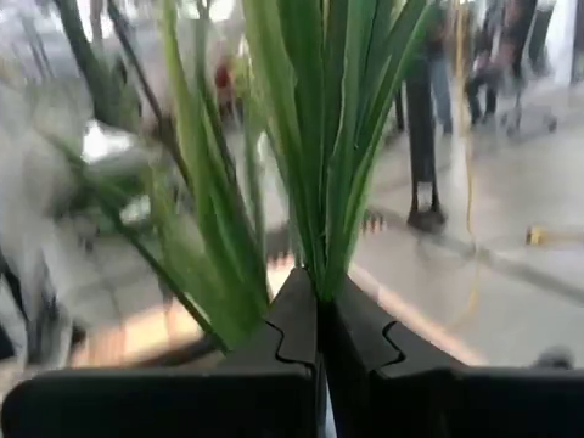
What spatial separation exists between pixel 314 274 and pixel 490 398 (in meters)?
0.062

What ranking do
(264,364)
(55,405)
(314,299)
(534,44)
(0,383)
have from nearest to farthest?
(55,405) → (264,364) → (314,299) → (0,383) → (534,44)

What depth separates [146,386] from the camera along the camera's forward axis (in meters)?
0.033

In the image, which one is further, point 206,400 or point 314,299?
point 314,299

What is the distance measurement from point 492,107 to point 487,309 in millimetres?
2901

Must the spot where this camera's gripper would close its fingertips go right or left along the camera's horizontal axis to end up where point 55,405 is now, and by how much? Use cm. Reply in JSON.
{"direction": "left", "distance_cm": 2.7}

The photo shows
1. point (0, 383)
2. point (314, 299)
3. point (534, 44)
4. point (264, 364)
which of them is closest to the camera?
point (264, 364)

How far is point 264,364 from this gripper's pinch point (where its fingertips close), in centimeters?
5.3

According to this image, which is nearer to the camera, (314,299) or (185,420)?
(185,420)

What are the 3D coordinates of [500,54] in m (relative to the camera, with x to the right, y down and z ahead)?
(1.972, -1.562, 3.759)

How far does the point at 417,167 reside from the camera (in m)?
2.499

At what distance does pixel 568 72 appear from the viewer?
3.867 m

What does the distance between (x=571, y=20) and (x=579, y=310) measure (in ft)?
11.005

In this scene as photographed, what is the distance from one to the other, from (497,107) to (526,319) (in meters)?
2.954

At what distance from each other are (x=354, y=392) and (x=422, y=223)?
102.94 inches

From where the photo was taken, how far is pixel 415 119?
2373mm

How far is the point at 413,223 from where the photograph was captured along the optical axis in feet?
8.452

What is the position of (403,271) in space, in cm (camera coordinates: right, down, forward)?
(58.9, 28.1, 210.3)

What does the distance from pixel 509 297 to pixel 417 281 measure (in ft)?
1.336

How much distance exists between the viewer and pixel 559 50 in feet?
12.450

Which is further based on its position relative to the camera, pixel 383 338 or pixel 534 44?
pixel 534 44

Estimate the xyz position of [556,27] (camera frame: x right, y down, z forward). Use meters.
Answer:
(2.469, -1.791, 3.721)

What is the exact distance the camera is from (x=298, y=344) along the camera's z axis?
6.4 cm

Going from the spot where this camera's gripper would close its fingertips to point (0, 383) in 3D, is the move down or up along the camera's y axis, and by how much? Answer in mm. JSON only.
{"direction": "down", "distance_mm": 129}

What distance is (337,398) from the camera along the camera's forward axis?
80mm

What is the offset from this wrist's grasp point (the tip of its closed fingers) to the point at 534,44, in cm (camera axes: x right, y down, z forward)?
(228.3, -167.0, 364.7)

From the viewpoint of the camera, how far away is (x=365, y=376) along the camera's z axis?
2.45 inches
